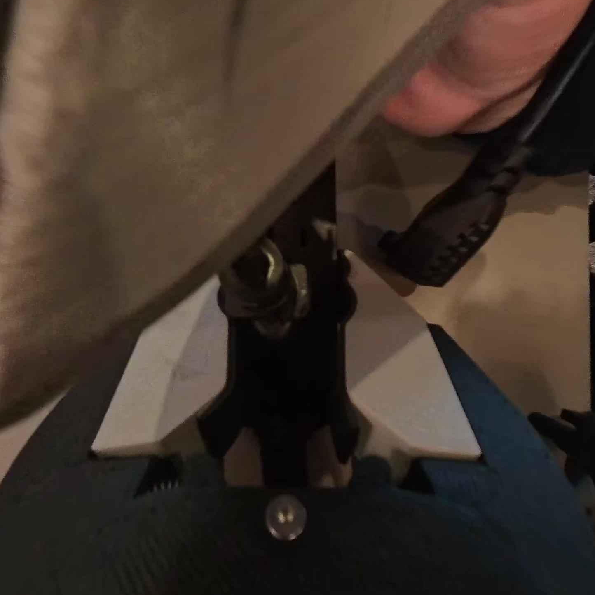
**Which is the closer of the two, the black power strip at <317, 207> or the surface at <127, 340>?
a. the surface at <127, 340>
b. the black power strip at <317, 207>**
a.

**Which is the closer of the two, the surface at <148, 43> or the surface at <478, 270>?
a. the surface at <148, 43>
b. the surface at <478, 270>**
a.

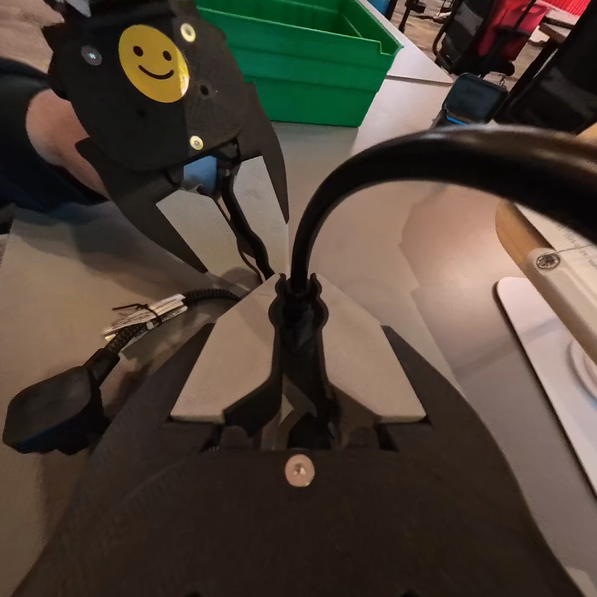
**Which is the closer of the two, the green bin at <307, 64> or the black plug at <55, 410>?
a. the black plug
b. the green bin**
a.

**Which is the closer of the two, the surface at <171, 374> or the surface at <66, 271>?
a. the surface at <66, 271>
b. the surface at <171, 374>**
b.

